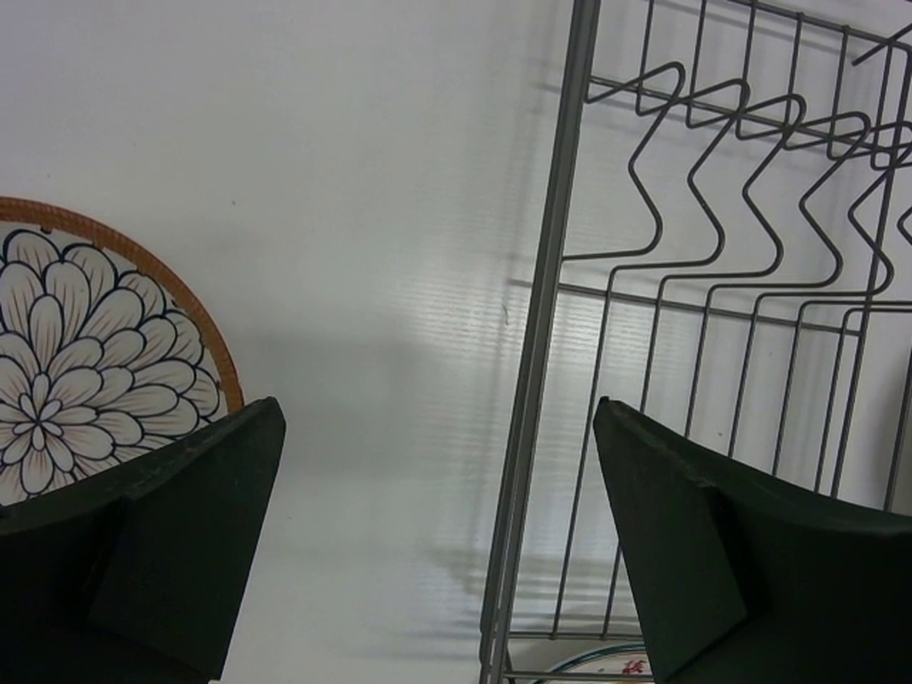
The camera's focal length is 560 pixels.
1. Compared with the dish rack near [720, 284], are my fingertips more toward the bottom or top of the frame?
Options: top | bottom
bottom
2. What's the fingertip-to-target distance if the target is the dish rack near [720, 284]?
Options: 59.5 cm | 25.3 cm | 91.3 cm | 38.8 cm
25.3 cm
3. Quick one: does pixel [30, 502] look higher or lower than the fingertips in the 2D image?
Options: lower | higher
lower
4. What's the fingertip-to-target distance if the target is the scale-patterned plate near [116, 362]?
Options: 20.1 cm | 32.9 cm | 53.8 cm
20.1 cm
